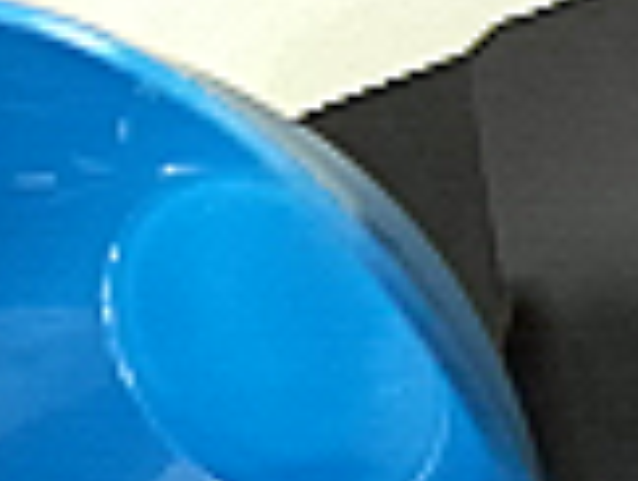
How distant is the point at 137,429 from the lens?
0.195 m

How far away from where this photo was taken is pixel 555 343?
1.382 feet

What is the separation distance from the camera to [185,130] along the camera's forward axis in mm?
151

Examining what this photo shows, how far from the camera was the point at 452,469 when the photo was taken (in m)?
0.157

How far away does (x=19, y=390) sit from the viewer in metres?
0.185

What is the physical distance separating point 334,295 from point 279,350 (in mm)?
23

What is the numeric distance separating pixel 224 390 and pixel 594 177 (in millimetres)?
318

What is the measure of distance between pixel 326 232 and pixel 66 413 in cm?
9.0

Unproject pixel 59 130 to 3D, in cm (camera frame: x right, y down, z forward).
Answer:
(-5.1, -2.2, 14.9)

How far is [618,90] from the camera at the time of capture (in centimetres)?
42.7

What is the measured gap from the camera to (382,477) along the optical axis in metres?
0.170

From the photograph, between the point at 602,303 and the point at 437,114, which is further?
the point at 437,114

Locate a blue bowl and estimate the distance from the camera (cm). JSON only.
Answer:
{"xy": [129, 343], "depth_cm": 19.3}

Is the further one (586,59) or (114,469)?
(586,59)

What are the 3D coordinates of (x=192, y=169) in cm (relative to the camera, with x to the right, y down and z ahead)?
(-2.8, -1.6, 16.4)

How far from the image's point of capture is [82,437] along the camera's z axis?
0.190 m

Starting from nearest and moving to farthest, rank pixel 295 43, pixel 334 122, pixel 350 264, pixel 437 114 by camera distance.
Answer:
1. pixel 350 264
2. pixel 437 114
3. pixel 334 122
4. pixel 295 43
